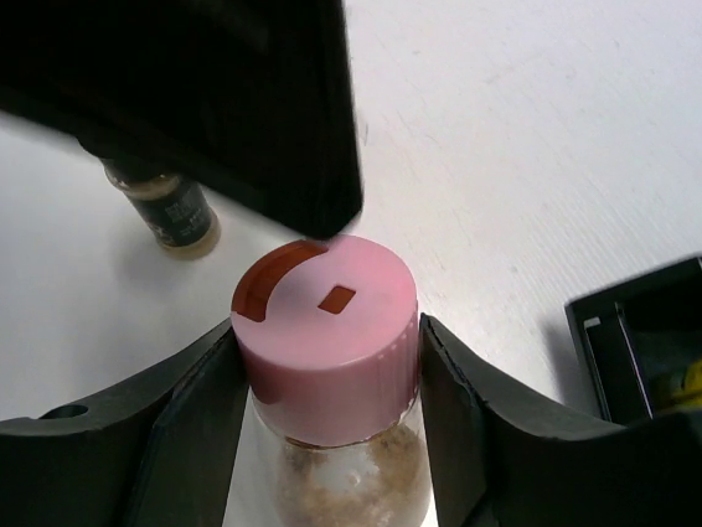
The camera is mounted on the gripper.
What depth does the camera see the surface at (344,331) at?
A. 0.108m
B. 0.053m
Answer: A
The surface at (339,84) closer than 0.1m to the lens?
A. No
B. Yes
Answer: B
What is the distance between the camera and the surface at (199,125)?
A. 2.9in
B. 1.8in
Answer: A
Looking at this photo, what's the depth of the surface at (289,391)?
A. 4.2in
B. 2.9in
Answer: A
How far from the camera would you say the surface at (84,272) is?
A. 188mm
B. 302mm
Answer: B
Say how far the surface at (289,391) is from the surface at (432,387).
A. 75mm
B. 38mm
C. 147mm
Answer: B
